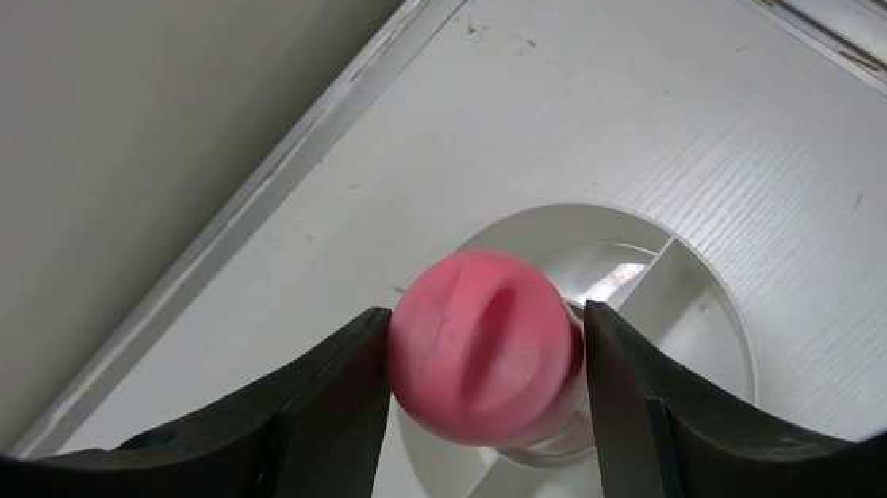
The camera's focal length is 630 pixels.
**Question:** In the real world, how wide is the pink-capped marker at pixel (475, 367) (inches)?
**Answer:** 1.7 in.

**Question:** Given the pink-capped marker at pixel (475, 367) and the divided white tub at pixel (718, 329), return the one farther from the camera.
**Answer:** The divided white tub.

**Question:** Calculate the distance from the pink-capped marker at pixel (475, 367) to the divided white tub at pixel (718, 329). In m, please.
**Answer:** 0.222 m.

